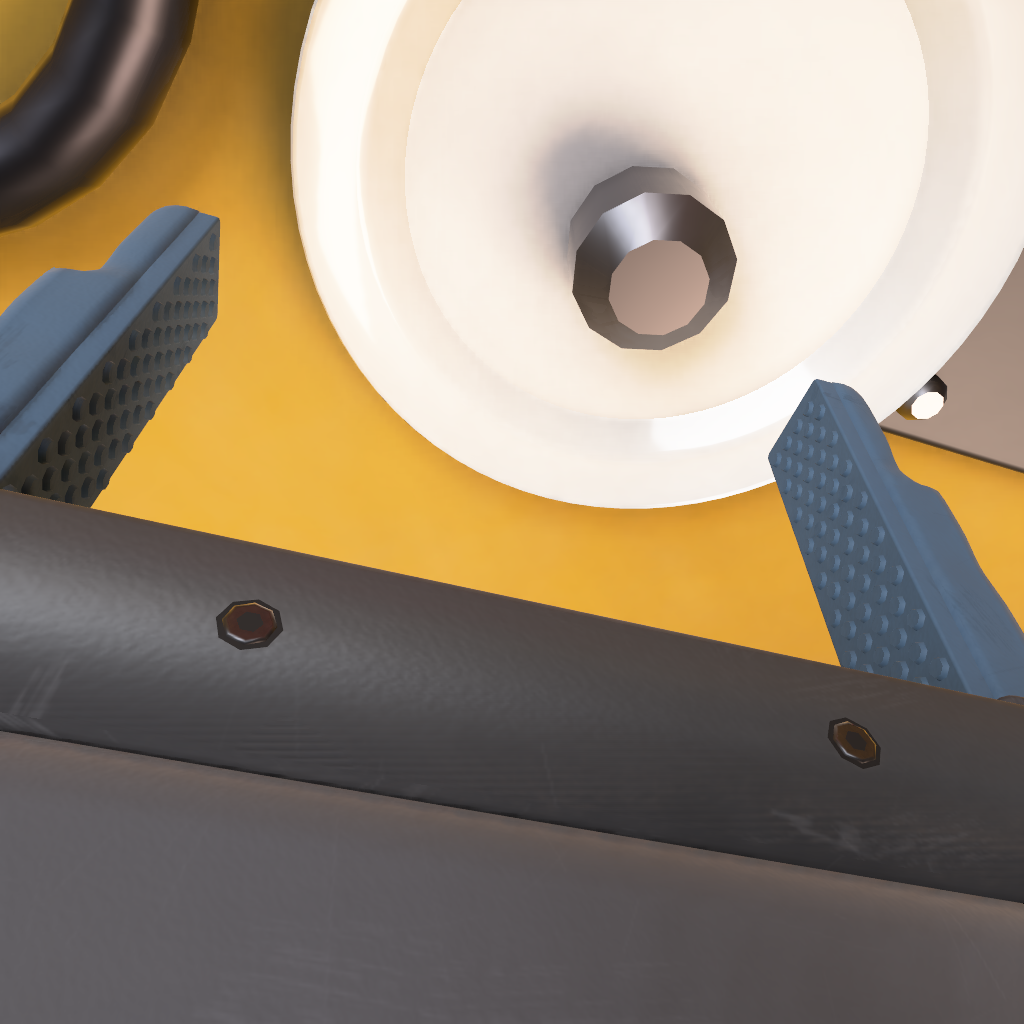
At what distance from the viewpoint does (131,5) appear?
0.17 metres

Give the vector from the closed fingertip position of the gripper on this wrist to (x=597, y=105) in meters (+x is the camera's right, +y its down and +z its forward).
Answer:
(0.021, -0.076, 0.059)

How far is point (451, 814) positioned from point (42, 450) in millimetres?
64

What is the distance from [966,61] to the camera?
197mm

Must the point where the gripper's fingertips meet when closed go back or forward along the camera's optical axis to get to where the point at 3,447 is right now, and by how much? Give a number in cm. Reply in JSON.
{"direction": "back", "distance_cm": 6.6}

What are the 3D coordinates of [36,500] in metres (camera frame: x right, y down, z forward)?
(-0.038, -0.001, 0.063)

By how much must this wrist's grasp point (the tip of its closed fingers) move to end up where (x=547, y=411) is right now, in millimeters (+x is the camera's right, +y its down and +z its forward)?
(10, -2, 113)

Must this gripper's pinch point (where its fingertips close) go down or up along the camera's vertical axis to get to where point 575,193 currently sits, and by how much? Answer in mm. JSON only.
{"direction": "up", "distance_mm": 58}

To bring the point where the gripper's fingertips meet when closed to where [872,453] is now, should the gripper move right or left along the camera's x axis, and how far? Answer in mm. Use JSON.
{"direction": "right", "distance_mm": 59}

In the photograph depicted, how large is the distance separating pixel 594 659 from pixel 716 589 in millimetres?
272

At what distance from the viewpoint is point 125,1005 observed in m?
0.04

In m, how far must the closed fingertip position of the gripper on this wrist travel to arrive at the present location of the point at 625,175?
0.09

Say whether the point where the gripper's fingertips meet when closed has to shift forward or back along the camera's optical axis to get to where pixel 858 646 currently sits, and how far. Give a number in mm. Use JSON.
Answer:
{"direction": "back", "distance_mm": 31}

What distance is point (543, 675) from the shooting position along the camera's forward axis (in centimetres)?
6.3

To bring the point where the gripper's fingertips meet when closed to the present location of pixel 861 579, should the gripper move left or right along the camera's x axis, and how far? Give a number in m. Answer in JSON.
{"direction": "right", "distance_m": 0.052}

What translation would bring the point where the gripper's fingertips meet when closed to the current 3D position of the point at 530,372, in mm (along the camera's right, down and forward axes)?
(4, -14, 107)

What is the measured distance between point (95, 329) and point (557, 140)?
0.495 ft

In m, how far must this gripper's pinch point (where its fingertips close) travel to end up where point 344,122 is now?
0.10

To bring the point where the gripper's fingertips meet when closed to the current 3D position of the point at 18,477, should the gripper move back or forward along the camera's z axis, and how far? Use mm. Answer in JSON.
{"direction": "back", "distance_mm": 66}

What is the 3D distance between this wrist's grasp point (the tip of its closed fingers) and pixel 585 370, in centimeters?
11.0
